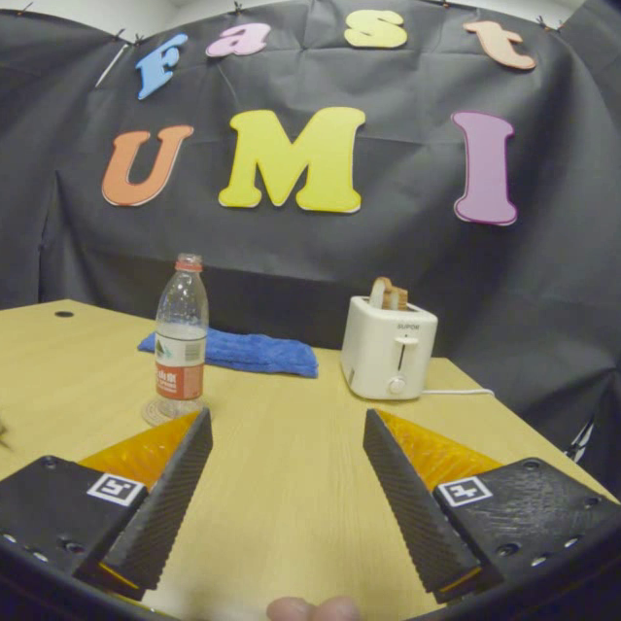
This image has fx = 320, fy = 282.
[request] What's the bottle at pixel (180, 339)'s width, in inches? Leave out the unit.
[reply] 2.2
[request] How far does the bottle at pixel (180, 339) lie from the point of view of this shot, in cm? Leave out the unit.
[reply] 32.6
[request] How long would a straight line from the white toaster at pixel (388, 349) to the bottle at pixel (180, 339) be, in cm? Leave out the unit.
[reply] 31.3
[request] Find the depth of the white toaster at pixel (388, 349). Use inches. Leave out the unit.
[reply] 18.7
